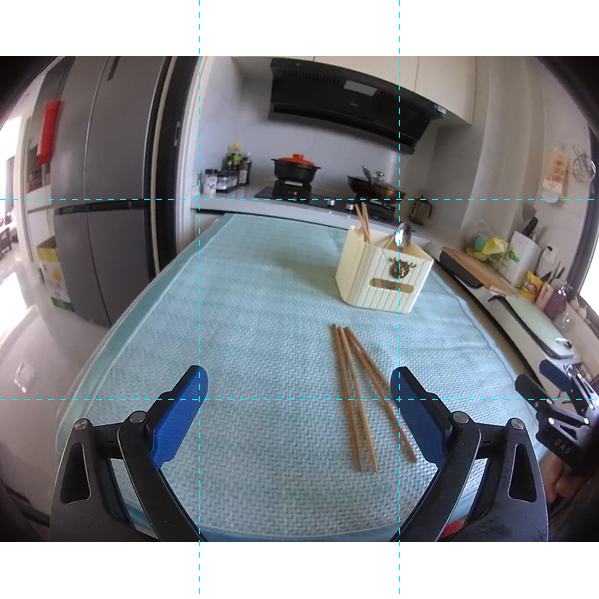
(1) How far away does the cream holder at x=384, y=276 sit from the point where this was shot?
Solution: Its depth is about 392 millimeters.
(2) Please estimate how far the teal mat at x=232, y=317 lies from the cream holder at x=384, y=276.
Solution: Roughly 268 millimeters.
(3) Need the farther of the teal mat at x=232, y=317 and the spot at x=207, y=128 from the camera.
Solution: The spot at x=207, y=128, I'd say.
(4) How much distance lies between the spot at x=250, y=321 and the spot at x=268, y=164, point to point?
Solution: They're about 1213 millimeters apart.
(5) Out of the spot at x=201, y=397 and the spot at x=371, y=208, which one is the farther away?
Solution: The spot at x=371, y=208 is further away.
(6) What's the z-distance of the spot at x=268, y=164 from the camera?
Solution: Roughly 1196 millimeters from the viewpoint.
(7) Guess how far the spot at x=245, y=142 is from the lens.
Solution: Estimated at 1106 millimeters.
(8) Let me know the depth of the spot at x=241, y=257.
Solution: About 518 millimeters from the camera.
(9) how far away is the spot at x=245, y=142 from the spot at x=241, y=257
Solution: Close to 1046 millimeters.
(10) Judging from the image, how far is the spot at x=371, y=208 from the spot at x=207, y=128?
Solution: Estimated: 851 millimeters.
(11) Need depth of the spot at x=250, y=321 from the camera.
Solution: 345 millimeters, roughly.
